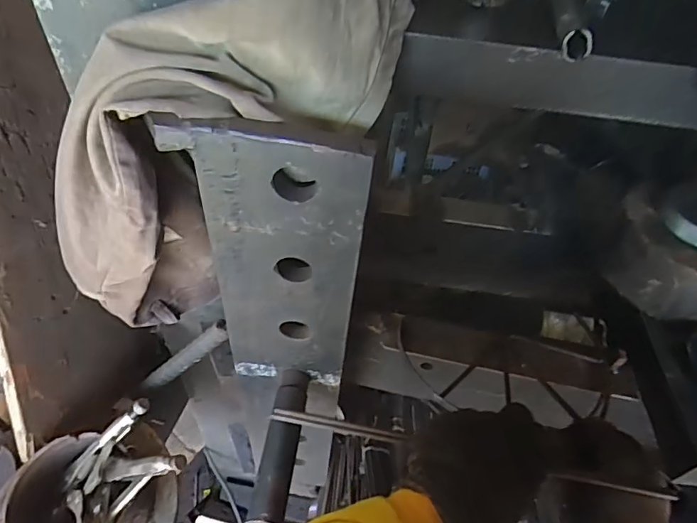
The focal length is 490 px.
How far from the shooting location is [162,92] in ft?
1.049

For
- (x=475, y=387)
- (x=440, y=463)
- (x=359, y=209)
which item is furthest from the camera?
(x=475, y=387)

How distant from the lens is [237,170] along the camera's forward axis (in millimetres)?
341

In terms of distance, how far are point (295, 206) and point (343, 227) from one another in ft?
0.129

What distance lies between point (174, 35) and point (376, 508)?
35.0 centimetres

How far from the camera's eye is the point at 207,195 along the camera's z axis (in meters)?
0.363

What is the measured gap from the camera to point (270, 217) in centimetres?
37.0

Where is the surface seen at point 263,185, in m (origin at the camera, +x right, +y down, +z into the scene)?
(-0.061, -0.054, 0.348)

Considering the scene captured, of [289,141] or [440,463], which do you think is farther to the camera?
[440,463]

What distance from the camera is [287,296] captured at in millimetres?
441

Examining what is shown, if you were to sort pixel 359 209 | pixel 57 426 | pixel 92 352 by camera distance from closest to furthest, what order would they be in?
pixel 359 209 → pixel 57 426 → pixel 92 352

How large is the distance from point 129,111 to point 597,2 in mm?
337

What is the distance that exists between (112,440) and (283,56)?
1.261 feet

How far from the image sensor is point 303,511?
3.611 feet

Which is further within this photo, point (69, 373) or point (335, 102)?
point (69, 373)

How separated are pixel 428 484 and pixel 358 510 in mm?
63

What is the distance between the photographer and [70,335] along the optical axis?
54.6 cm

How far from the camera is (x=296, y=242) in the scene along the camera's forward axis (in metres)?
0.387

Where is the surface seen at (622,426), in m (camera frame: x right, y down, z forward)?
(0.314, 0.189, 0.558)

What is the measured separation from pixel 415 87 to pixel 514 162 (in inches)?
61.96

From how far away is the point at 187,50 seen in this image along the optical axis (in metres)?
0.321

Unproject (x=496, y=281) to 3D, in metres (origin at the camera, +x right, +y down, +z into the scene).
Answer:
(0.275, 0.036, 0.905)

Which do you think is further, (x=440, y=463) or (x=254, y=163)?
(x=440, y=463)
